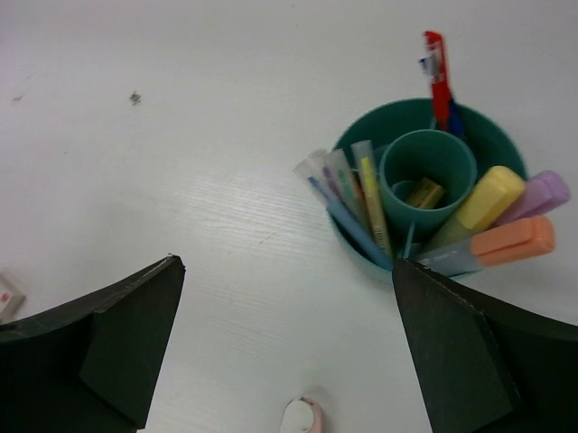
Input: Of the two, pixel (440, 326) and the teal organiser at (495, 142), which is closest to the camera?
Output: It looks like pixel (440, 326) is nearer.
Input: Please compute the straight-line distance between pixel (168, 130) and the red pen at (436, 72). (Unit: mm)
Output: Straight line: 319 millimeters.
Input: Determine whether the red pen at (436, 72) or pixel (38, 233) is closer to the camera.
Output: Closer: the red pen at (436, 72)
